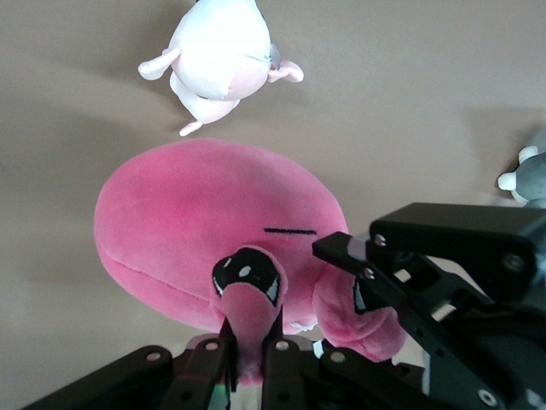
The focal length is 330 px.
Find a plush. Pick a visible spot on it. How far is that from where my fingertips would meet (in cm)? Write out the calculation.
Where the fingertips would meet: pixel (254, 333), depth ≈ 16.4 cm
Plush: pixel (206, 231), depth ≈ 18.8 cm
Ahead = object depth − fingertip depth = 18.8 − 16.4 = 2.4 cm
Right of the fingertips ≈ -2.9 cm
Down from the fingertips ≈ -4.9 cm
Straight-line distance = √(ahead² + right² + down²) = √(2.4² + (-2.9)² + (-4.9)²) = 6.2 cm
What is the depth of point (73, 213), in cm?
47.1
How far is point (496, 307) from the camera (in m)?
0.138
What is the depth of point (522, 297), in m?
0.118
